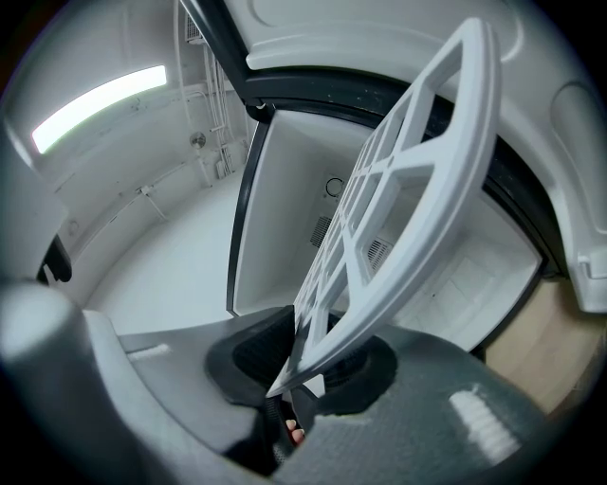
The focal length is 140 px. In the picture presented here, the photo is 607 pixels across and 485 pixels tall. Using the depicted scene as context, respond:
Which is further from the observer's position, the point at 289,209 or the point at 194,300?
the point at 194,300

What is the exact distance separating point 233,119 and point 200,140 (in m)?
0.681

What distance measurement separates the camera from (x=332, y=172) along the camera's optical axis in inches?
12.31

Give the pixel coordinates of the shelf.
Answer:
(443, 206)

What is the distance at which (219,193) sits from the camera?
1.564 metres

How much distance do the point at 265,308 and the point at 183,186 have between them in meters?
1.873

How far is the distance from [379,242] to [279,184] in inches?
10.33

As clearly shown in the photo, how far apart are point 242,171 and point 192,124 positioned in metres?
0.909

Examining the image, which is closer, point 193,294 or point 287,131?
point 287,131

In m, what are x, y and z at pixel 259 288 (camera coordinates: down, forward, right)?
(0.118, 0.313, -0.103)

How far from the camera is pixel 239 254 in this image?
0.212m

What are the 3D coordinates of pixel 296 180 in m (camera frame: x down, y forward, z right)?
(-0.099, 0.239, -0.013)

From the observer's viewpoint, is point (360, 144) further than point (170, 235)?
No

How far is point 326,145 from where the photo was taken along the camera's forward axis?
18.3cm

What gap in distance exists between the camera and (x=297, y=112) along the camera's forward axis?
12.4 cm

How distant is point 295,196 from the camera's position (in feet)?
0.871

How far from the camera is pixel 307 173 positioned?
0.859ft

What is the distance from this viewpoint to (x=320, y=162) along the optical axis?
27.5 cm
